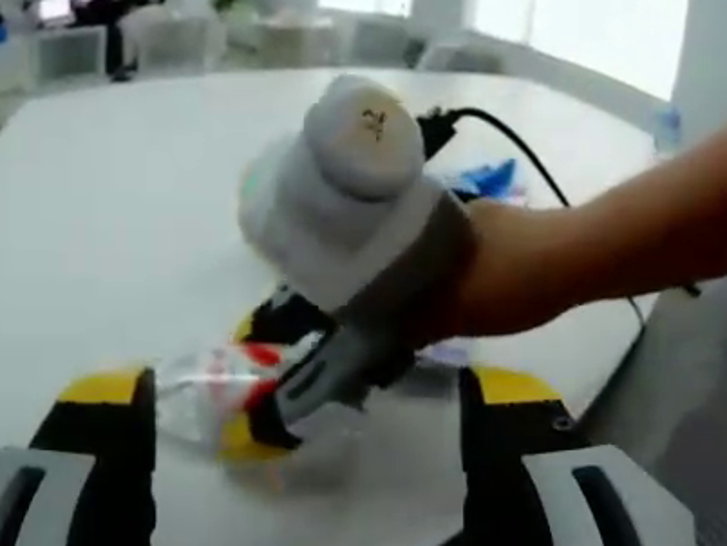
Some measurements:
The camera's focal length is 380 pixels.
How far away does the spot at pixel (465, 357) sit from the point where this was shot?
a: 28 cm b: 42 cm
a

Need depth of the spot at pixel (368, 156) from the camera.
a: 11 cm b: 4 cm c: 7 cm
a

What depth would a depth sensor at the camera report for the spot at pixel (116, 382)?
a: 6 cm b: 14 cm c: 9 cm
c

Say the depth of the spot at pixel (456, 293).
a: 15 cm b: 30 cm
a

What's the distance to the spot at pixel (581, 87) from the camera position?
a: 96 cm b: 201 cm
b

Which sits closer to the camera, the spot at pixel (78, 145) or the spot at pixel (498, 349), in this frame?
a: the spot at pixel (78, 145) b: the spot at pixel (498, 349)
b

